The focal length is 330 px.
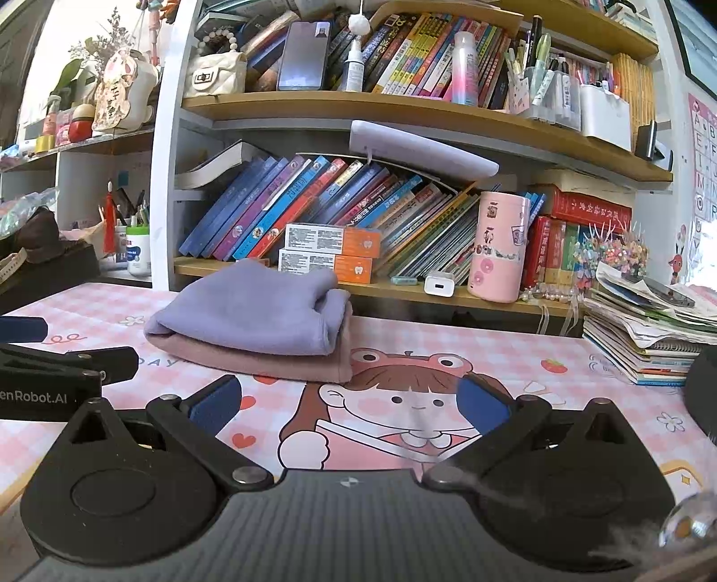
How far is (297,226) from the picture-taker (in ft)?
1.640

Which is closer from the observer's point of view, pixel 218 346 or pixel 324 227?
pixel 218 346

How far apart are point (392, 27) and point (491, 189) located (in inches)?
13.70

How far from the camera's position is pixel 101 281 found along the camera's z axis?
1.952ft

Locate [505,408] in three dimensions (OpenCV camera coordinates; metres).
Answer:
(0.048, 0.033, 0.089)

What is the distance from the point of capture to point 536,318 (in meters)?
0.498

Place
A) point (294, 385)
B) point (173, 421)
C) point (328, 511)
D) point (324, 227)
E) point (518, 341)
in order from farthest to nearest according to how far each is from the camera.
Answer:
point (324, 227), point (518, 341), point (294, 385), point (173, 421), point (328, 511)

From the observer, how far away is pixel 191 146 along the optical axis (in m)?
0.554

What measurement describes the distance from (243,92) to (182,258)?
32.3cm

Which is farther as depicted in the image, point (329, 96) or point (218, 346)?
point (329, 96)

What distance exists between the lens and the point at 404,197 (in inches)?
20.71

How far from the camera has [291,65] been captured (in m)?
0.442

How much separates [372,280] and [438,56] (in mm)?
415

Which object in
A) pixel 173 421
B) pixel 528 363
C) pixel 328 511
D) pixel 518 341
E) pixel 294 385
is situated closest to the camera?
pixel 328 511

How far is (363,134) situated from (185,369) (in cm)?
35.9

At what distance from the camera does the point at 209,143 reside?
619mm

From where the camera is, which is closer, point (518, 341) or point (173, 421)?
point (173, 421)

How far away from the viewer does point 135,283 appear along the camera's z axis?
619 mm

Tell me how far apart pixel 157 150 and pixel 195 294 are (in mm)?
316

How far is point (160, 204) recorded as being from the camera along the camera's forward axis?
1.572 feet

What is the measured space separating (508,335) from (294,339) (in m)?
0.339

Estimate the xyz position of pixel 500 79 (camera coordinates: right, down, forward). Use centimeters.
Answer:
(27.9, -39.6, 46.2)

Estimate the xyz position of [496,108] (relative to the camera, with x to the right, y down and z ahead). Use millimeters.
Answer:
(268, -339, 485)
